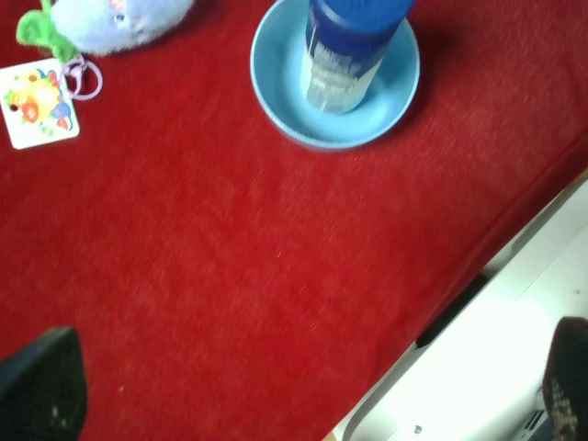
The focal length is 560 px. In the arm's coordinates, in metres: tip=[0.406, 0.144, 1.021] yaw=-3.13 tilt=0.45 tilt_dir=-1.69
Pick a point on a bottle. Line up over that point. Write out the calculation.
Bottle: pixel (350, 32)
Going straight down, the gripper lands at: (277, 278)
Offset right in the picture ≈ 0.030 m
Offset up in the picture ≈ 0.124 m
Picture right, in the arm's axes = (cos(yaw), sin(yaw)) = (cos(-3.13), sin(-3.13)) = (-1.000, -0.012)
Picture up, in the arm's axes = (-sin(yaw), cos(yaw)) = (0.012, -1.000)
Move = offset right * picture right + offset up * picture up = 0.030 * (-1.000, -0.012) + 0.124 * (0.012, -1.000) = (-0.029, -0.124) m
New position = tip + move = (0.406, 0.144) + (-0.029, -0.124) = (0.377, 0.020) m
Distance to move = sqrt((-0.029)^2 + (-0.124)^2) = 0.127 m
Lined up already (within 0.02 m)? 0.127 >= 0.02, so no
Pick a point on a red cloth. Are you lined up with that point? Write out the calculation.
Red cloth: pixel (243, 276)
Going straight down, the gripper lands at: (277, 278)
Offset right in the picture ≈ -0.025 m
Offset up in the picture ≈ 0.002 m
Picture right, in the arm's axes = (cos(yaw), sin(yaw)) = (cos(-3.13), sin(-3.13)) = (-1.000, -0.012)
Picture up, in the arm's axes = (-sin(yaw), cos(yaw)) = (0.012, -1.000)
Move = offset right * picture right + offset up * picture up = -0.025 * (-1.000, -0.012) + 0.002 * (0.012, -1.000) = (0.025, -0.002) m
New position = tip + move = (0.406, 0.144) + (0.025, -0.002) = (0.431, 0.142) m
Distance to move = sqrt(0.025^2 + (-0.002)^2) = 0.025 m
Lined up (within 0.02 m)? 0.025 >= 0.02, so no
